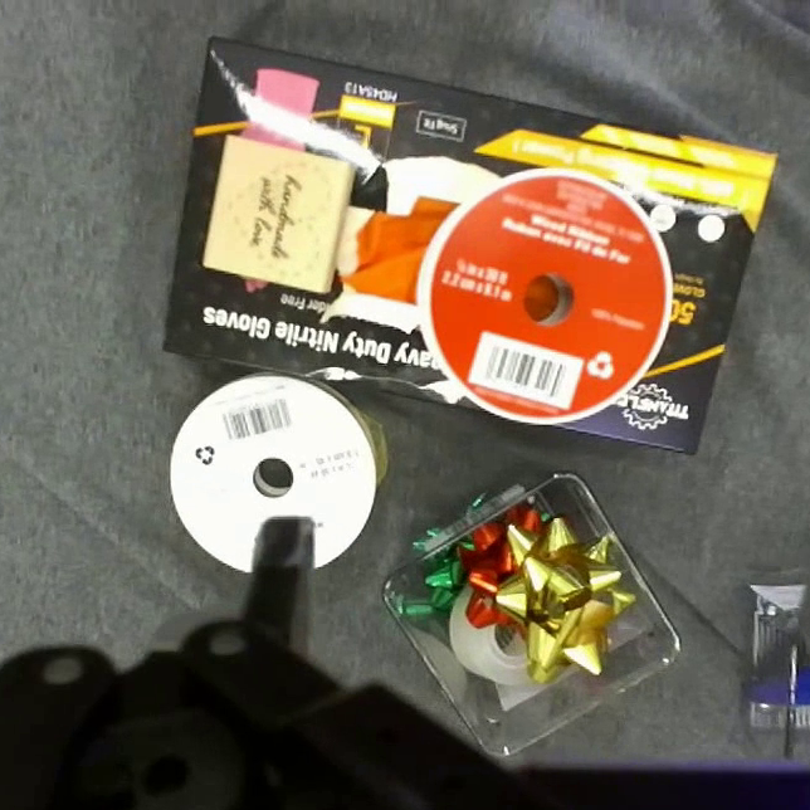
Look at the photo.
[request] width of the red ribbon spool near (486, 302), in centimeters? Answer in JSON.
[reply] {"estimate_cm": 9.8}
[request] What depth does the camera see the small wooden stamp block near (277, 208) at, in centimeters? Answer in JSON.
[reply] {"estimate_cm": 36.5}
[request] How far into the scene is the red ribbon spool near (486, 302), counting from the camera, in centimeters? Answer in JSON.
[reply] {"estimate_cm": 36.7}
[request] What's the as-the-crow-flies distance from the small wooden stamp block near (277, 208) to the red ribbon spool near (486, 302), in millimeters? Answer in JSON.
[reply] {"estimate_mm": 91}
